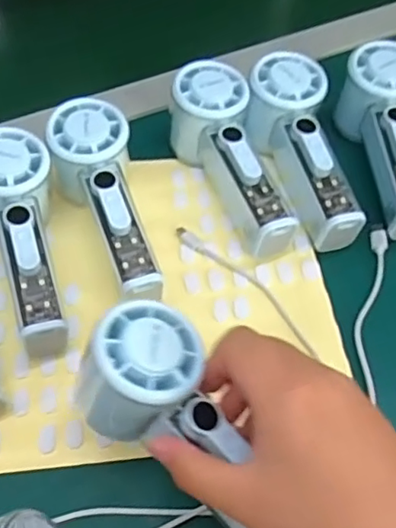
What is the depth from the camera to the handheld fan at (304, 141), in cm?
43.8
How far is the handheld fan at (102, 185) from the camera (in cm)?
41.1
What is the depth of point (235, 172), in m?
0.397
